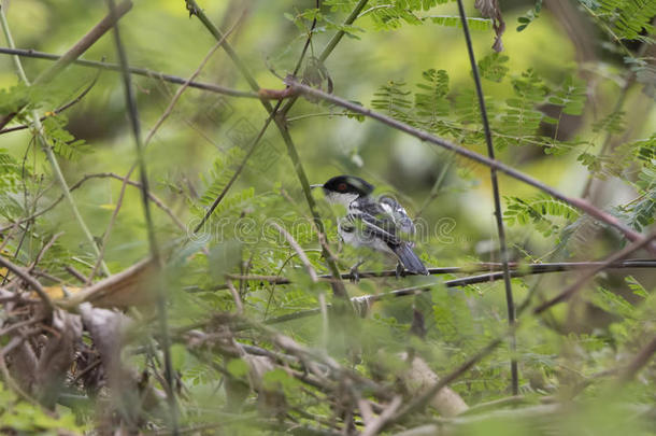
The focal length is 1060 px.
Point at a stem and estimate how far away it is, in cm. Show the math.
Pixel: (472, 155)
Edges: (288, 78), (653, 245)
Span in the image = sqrt((653 - 288)^2 + (245 - 78)^2) = 401 px
Physical span: about 29.1 cm
Depth = focal length * physical span / span in the image = 1060 * 29.1 / 401 = 76.9 cm
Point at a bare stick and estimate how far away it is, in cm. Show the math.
Pixel: (466, 269)
Edges: (214, 289), (653, 263)
Span in the image = sqrt((653 - 214)^2 + (289 - 263)^2) = 440 px
Physical span: about 39.9 cm
Depth = focal length * physical span / span in the image = 1060 * 39.9 / 440 = 96.1 cm
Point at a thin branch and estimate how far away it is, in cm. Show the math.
Pixel: (238, 168)
Edges: (196, 233), (282, 100)
Span in the image = sqrt((282 - 196)^2 + (233 - 100)^2) = 158 px
Physical span: about 13.6 cm
Depth = focal length * physical span / span in the image = 1060 * 13.6 / 158 = 91.2 cm
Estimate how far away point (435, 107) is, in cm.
105.6
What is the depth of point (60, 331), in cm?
80.7
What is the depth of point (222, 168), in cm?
105.6
